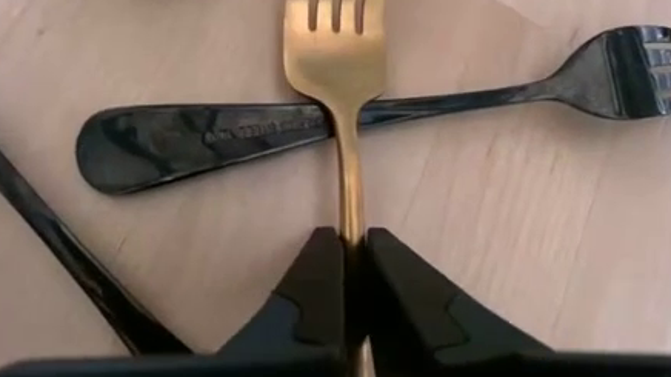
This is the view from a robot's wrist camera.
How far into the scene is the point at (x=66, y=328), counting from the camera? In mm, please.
83 mm
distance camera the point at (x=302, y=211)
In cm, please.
9.5 cm
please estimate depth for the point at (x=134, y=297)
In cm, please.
8.7 cm
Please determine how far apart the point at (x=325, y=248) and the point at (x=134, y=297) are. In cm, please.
3.6 cm
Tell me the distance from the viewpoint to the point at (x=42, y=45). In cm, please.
8.7 cm
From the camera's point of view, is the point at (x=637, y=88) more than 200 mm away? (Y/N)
N
